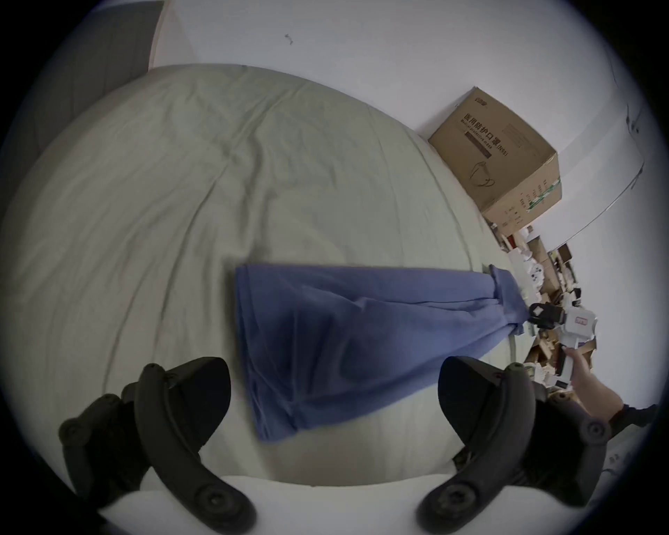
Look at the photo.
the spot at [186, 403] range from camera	4.5 cm.
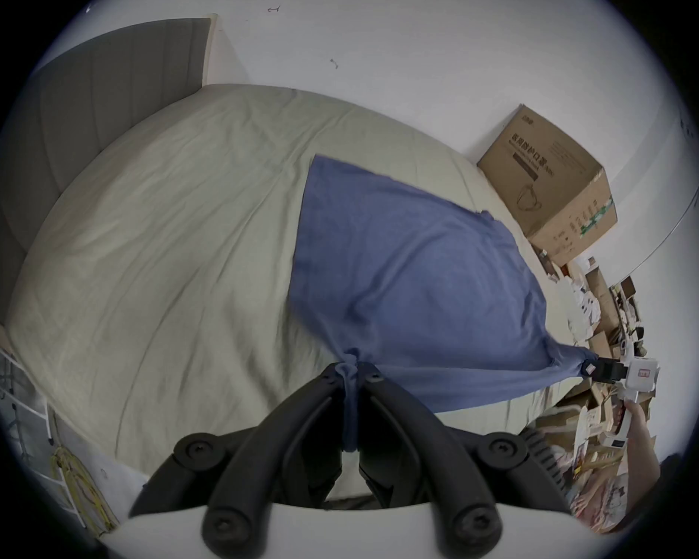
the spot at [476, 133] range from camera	82.7 cm.
